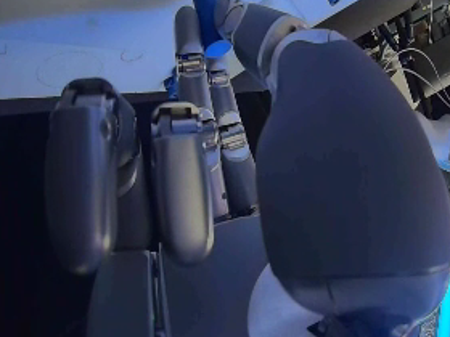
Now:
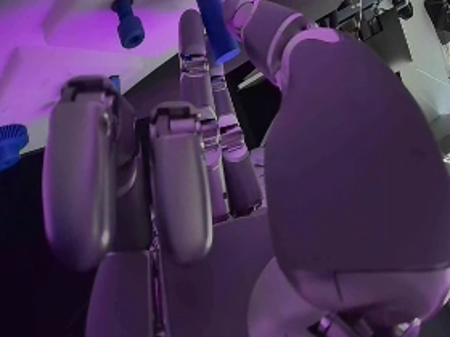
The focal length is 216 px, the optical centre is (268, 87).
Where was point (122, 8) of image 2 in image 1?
out of view
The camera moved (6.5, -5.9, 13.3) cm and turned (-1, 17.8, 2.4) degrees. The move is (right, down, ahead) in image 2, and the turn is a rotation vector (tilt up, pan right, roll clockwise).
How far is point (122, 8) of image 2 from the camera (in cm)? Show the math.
In image 1: out of view, so can't triangulate
Estimated depth: about 9.3 cm
